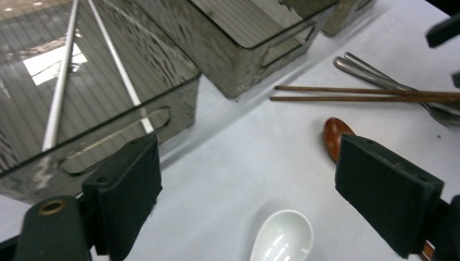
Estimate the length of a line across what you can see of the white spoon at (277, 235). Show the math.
Physical span ~ 4.7 cm
Edges: (256, 235), (312, 235)
Span in the image = 312 - 256 = 56 px
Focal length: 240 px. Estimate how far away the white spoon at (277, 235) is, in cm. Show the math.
Depth = focal length * physical span / span in the image = 240 * 4.7 / 56 = 20.1 cm
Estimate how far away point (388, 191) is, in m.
0.071
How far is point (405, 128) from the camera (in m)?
0.290
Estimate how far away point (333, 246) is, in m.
0.211
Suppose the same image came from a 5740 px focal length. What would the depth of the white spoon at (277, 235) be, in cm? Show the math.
Depth = focal length * physical span / span in the image = 5740 * 4.7 / 56 = 481.8 cm
